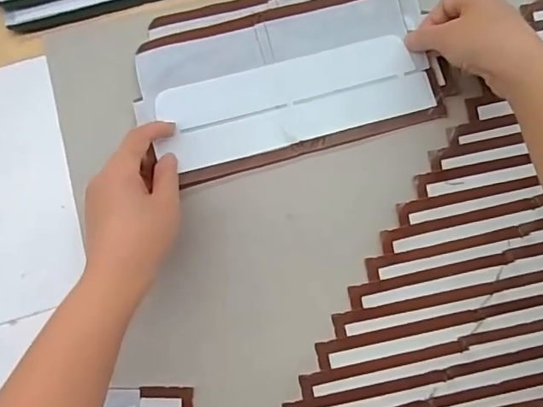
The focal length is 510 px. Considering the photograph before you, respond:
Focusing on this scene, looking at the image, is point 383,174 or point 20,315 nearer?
point 20,315

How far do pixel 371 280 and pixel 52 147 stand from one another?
0.28 meters

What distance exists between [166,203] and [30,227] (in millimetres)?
129

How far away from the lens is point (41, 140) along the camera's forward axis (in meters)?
0.41

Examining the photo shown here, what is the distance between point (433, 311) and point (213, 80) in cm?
25.4

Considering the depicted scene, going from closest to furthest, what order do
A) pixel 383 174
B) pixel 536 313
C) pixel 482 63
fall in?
pixel 482 63 < pixel 536 313 < pixel 383 174

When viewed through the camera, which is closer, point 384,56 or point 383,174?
point 384,56

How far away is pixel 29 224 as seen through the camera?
40.8 cm

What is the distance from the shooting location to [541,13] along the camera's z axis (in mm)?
426

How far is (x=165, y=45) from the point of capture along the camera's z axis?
1.372ft

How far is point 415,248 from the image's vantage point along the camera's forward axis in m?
0.40

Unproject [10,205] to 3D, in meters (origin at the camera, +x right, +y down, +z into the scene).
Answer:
(-0.208, 0.001, 0.407)

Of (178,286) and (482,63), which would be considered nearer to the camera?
(482,63)

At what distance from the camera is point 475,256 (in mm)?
404

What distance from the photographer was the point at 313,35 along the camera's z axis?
1.363 ft

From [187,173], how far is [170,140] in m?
0.03

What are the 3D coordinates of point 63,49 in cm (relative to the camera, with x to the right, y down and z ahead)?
(-17.3, -12.9, 41.7)

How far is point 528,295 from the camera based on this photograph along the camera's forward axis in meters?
0.39

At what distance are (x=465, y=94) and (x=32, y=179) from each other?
0.36 m

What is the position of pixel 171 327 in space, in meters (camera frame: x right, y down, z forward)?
(-0.079, 0.097, 0.411)

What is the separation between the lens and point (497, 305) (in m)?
0.40

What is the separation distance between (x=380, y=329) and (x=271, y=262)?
108 mm

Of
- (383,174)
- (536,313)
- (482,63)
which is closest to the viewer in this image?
(482,63)
